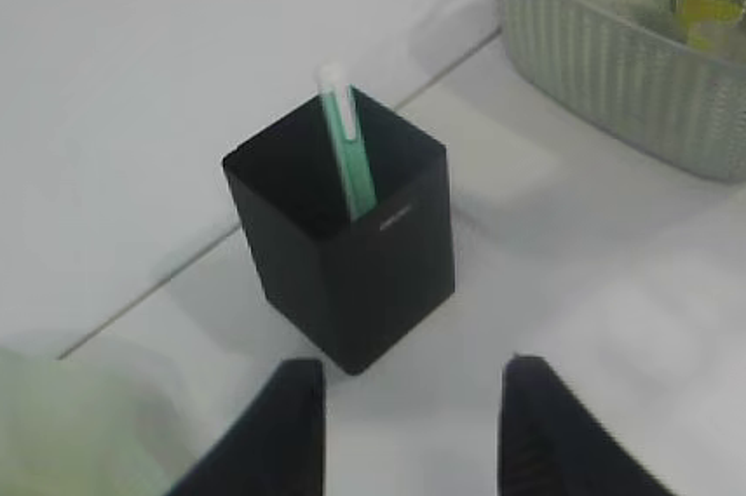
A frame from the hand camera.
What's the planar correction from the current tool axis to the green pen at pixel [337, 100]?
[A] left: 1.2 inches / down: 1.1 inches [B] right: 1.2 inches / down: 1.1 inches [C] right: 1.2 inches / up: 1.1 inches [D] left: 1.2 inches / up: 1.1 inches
[A] left: 1.2 inches / down: 1.1 inches

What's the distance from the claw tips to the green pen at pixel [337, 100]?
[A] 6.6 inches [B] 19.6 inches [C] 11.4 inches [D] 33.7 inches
[C] 11.4 inches

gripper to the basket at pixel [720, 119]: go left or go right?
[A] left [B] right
[B] right

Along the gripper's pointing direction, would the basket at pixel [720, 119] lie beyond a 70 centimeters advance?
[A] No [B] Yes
[A] No

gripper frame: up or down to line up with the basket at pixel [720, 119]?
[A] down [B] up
[A] down

